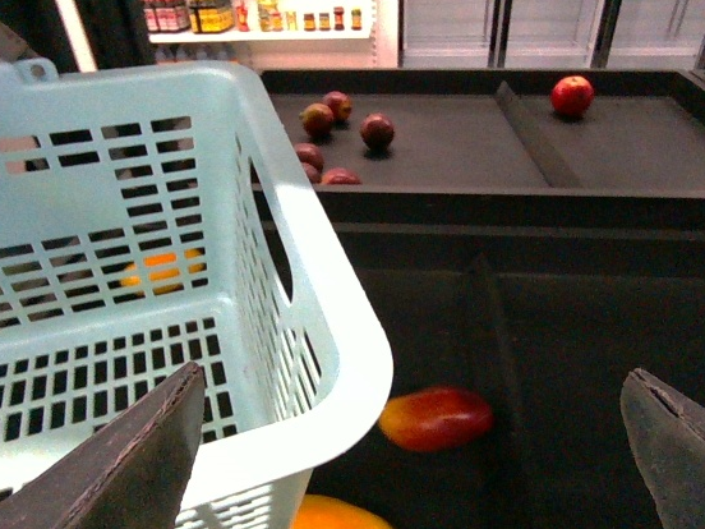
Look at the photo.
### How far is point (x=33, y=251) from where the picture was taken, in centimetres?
36.4 centimetres

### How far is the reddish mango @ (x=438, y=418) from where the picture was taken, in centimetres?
49.4 centimetres

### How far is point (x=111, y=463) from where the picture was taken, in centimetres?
7.2 centimetres

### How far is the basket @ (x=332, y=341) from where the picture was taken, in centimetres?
17.9 centimetres

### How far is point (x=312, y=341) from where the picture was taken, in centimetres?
20.8 centimetres

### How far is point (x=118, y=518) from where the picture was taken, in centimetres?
7.3 centimetres

